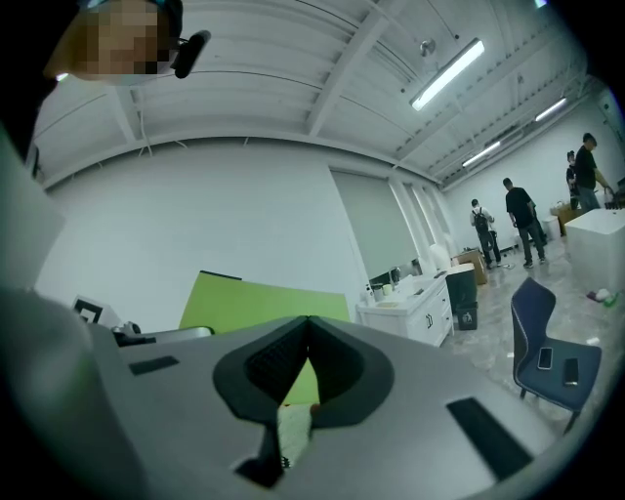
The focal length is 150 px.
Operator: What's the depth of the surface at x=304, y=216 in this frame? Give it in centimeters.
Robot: 137.5
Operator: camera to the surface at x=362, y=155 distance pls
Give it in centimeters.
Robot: 221.1
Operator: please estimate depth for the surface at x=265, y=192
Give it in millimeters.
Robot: 1289
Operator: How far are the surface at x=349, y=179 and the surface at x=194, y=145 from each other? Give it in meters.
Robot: 2.064
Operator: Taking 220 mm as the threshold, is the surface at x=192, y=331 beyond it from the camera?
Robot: No
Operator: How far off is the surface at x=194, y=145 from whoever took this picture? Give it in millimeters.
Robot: 1137
